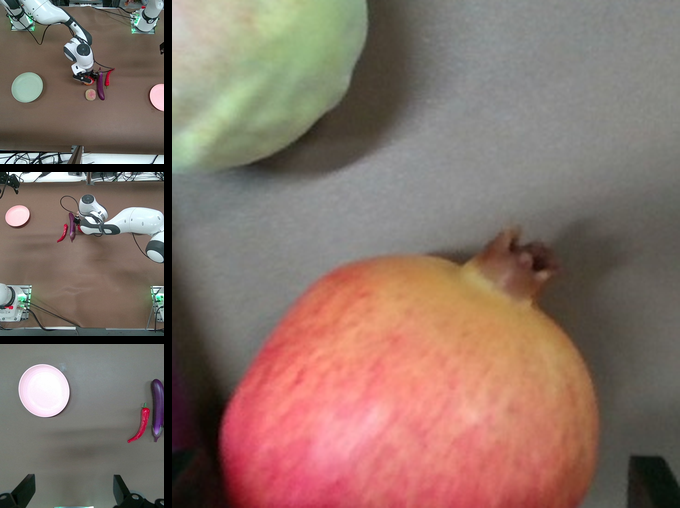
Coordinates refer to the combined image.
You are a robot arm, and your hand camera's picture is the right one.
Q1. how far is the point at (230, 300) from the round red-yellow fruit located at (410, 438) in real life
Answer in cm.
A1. 9.1 centimetres

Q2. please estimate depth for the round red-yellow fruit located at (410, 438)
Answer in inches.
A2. 5.1 inches

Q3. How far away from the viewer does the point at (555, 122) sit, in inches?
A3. 7.1 inches

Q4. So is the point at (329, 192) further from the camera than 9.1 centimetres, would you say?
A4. yep

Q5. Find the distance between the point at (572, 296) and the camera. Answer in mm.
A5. 185 millimetres

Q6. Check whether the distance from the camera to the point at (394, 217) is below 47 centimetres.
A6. yep

